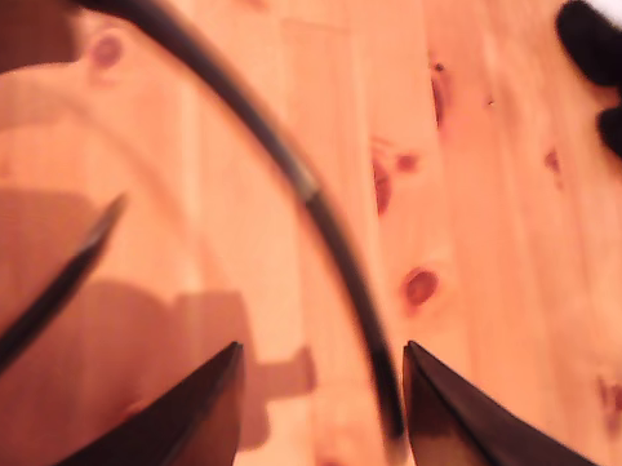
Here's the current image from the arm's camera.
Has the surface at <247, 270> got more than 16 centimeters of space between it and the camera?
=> Yes
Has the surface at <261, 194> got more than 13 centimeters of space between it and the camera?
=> Yes
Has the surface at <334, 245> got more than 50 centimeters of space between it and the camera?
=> No
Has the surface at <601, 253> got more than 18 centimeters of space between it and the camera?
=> Yes
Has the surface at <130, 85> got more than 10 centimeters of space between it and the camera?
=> Yes
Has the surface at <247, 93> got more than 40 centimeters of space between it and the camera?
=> No
